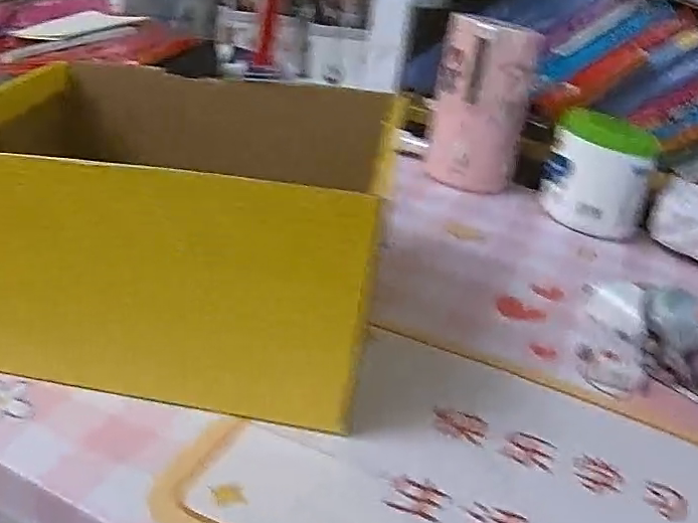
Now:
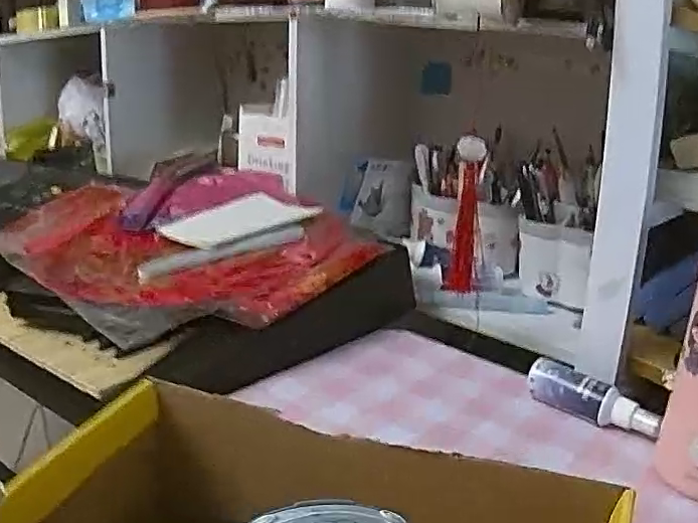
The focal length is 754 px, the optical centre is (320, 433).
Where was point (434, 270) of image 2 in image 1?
[239, 65]
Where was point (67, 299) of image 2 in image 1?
out of view
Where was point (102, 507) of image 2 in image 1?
[32, 137]
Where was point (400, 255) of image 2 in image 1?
[213, 50]
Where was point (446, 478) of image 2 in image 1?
[276, 100]
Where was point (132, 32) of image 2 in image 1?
out of view
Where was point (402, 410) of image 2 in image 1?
hidden
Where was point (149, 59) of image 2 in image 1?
out of view
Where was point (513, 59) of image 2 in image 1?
out of view
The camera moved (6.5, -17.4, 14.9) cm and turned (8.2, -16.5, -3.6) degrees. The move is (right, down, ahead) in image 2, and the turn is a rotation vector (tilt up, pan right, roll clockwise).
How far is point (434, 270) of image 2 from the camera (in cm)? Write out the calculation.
Match in image 1: (239, 65)
Lens distortion: too large to triangulate
Depth ~ 82.8 cm
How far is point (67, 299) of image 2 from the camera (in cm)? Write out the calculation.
Match in image 1: out of view, so can't triangulate
Depth ~ 65.8 cm
